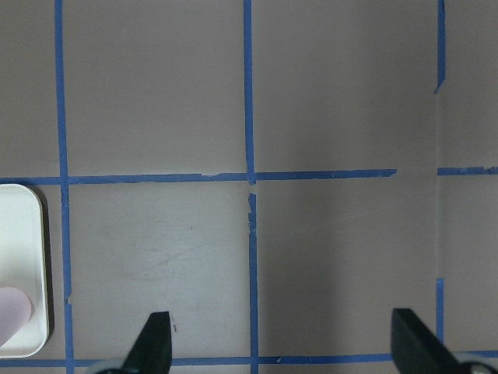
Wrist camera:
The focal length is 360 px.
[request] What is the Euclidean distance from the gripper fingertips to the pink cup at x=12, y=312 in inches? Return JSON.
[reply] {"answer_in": 16.0}
